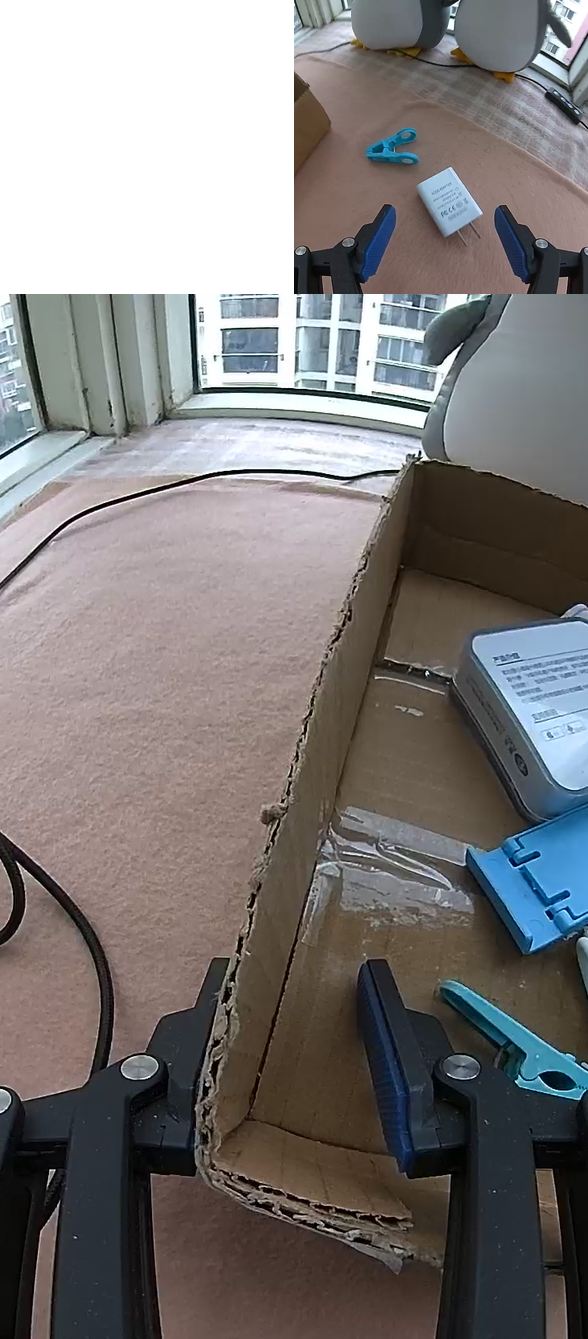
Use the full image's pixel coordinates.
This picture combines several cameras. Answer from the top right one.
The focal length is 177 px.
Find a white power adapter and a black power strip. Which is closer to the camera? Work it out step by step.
White power adapter: at (447, 205), depth ≈ 13.1 cm
Black power strip: at (563, 105), depth ≈ 21.0 cm
Comparison: 13.1 < 21.0
Closer: white power adapter
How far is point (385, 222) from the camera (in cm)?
9.2
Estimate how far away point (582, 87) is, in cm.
20.3
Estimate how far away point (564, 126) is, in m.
0.20
